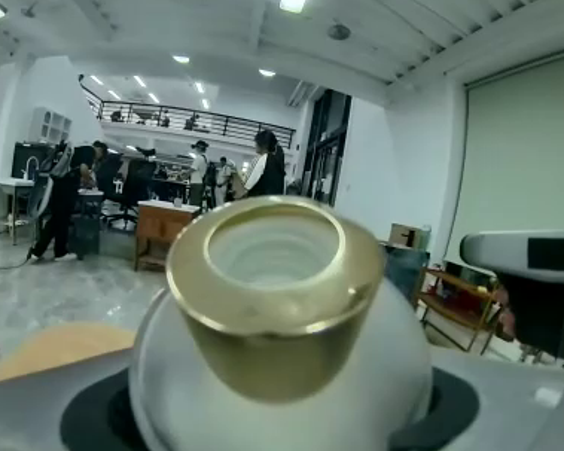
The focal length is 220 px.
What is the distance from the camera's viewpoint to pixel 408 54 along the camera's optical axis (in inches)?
70.67

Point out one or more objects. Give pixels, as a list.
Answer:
- round white container (276, 350)

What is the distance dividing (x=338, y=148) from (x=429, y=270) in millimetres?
3222

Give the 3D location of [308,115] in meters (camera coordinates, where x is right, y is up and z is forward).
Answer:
(0.678, 2.721, 5.199)

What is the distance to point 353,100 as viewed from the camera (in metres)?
3.424

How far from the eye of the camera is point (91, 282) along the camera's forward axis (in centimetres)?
158.1

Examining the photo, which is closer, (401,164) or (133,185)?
(401,164)

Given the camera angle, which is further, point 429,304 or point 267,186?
point 267,186

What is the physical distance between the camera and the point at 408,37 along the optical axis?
1577 millimetres

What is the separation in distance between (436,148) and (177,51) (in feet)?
9.465

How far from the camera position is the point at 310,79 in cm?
238.0

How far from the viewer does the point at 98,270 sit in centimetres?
182.3

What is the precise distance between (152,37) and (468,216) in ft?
12.072

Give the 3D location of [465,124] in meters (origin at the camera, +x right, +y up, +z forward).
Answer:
(1.712, 0.936, 1.670)

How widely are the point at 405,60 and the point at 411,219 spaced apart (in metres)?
1.696

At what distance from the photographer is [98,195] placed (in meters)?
2.074

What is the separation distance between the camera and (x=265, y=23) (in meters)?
1.754

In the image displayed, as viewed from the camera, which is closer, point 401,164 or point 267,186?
point 267,186
